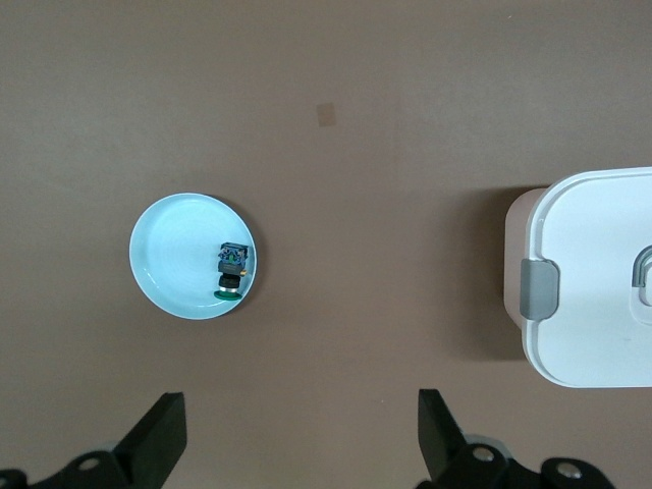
Camera-to-green-capped switch located at (232, 271) range, in cm? A rough figure will do. Reply in plain English.
Answer:
The range from the camera to the green-capped switch located at (232, 271) is 55 cm.
Compute the depth of the blue plate located at (168, 256) in camera coordinates. Measure in cm. A rough figure will do. Reply in plain English.
Answer:
From where the picture was taken, the blue plate located at (168, 256) is about 58 cm away.
Compute the depth of the surface at (433, 68) in camera coordinates. Measure in cm. A rough figure will do. Reply in plain English.
Answer:
The surface at (433, 68) lies at roughly 52 cm from the camera.
Please report the distance between the lens and the surface at (113, 136). Measure in cm. A rough figure will do. Reply in plain English.
Answer:
Along the camera's viewing axis, the surface at (113, 136) is 55 cm out.
What's the range from the camera to the surface at (488, 248), in cm? A rough figure will do. Reply in plain English.
Answer:
From the viewpoint of this photo, the surface at (488, 248) is 56 cm away.
So how far is the surface at (401, 413) from the surface at (348, 191), in cm? A rough figure will do. Reply in plain English.
Answer:
The 3D distance between the surface at (401, 413) and the surface at (348, 191) comes to 35 cm.
